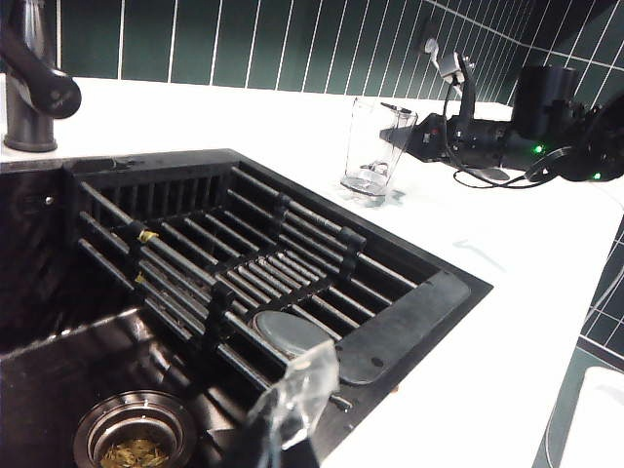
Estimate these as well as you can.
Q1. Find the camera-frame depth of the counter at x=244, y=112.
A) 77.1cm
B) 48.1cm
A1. A

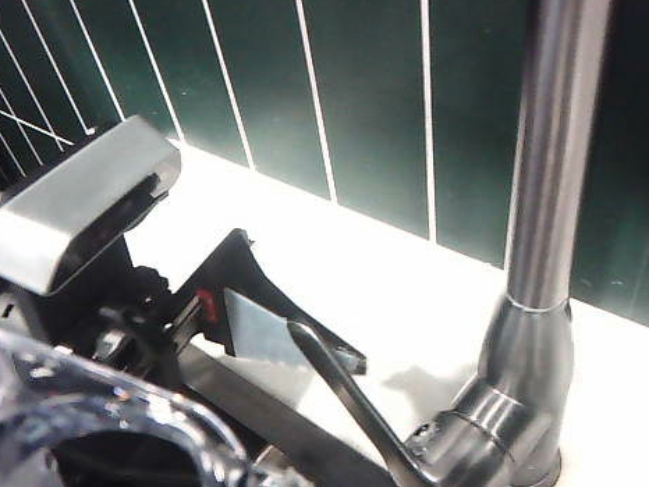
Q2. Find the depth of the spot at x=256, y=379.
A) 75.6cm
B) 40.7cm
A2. B

